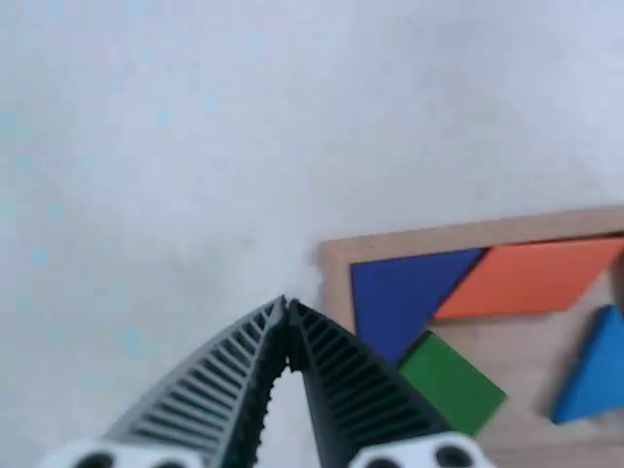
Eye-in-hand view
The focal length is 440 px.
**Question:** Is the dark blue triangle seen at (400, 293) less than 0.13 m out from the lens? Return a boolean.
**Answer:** false

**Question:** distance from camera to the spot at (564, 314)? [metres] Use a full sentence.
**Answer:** From the viewpoint of this photo, the spot at (564, 314) is 0.178 m away.

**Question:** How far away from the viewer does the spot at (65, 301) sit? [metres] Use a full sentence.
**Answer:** From the lens, the spot at (65, 301) is about 0.191 m away.

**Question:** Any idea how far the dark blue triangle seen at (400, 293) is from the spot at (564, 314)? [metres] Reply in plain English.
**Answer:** Straight-line distance, the dark blue triangle seen at (400, 293) to the spot at (564, 314): 0.067 m.

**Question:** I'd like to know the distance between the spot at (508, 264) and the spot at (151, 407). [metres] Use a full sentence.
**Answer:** In the real scene, the spot at (508, 264) and the spot at (151, 407) are separated by 0.139 m, point to point.

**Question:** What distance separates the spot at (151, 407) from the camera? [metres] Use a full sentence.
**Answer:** Relative to the camera, the spot at (151, 407) sits at a depth of 0.088 m.

